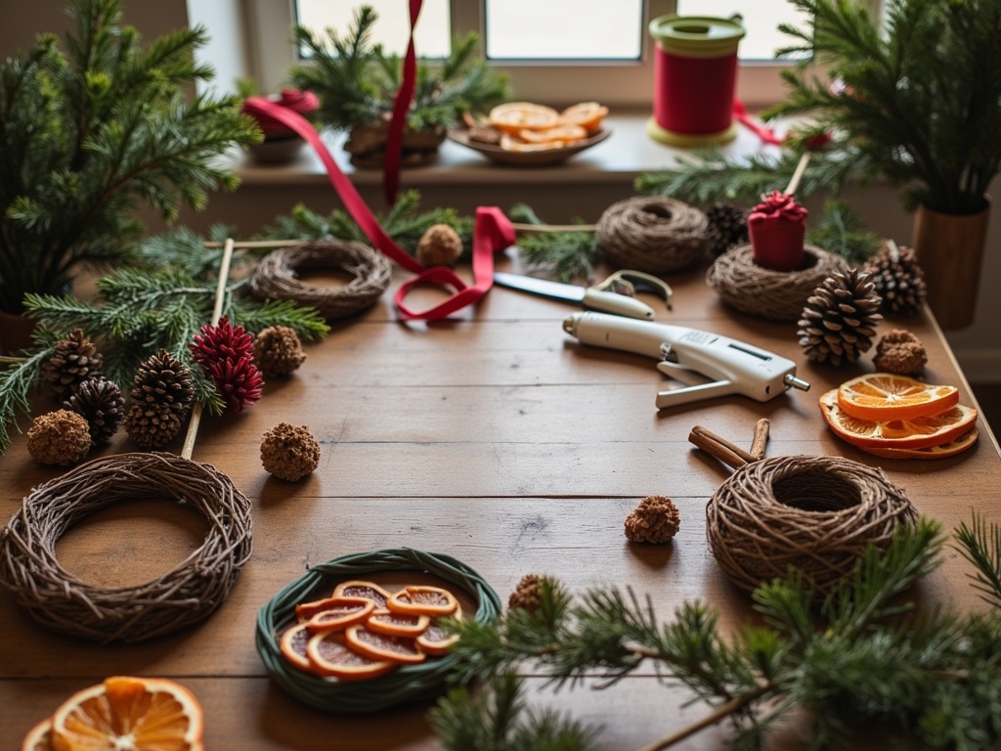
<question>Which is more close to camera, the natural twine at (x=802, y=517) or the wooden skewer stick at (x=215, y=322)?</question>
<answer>The natural twine.</answer>
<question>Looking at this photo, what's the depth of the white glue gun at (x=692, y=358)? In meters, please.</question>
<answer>Approx. 1.28 meters.</answer>
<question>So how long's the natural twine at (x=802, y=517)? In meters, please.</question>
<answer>Approx. 0.13 meters.</answer>
